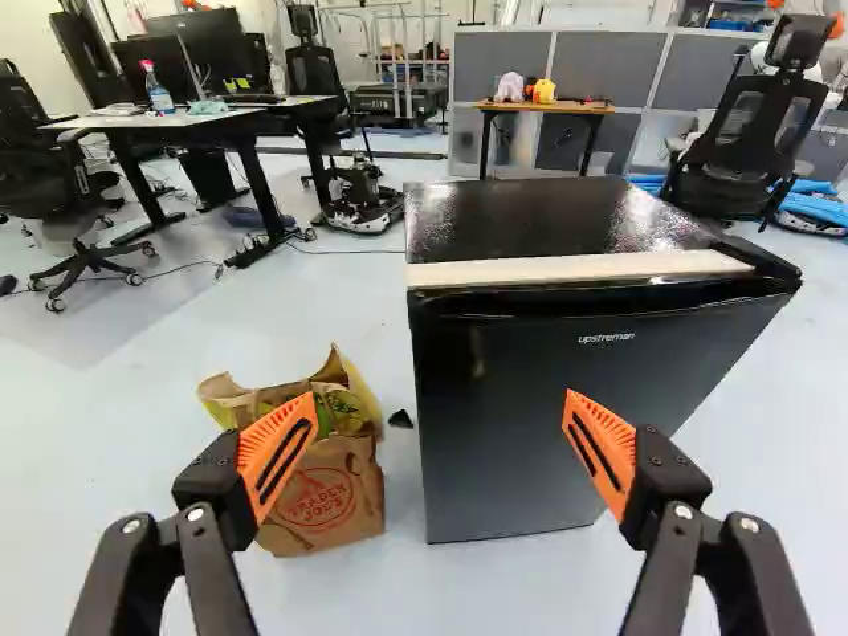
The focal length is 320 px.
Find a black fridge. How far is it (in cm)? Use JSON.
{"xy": [510, 425], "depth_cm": 46.9}
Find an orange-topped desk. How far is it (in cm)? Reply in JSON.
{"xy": [569, 106], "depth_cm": 230.2}
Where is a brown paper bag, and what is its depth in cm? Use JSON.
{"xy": [329, 498], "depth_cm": 73.8}
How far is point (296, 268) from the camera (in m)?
1.863
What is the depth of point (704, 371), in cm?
42.9
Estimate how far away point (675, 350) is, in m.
0.393
